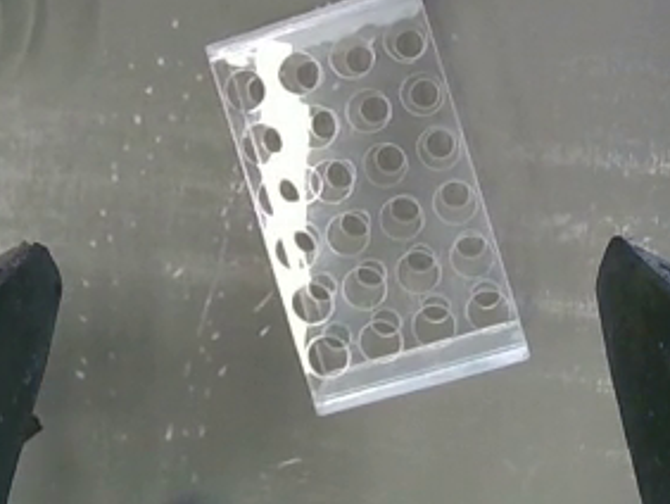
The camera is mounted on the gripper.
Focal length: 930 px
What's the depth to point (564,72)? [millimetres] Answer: 332 millimetres, roughly.
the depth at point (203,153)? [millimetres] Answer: The depth is 353 millimetres.
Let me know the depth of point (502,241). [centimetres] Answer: It's 34.5 centimetres away.
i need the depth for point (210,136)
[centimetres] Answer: I'd estimate 35.2 centimetres.
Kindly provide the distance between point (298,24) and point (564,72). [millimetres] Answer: Estimated: 98 millimetres.
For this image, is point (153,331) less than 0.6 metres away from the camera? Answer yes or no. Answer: Yes.
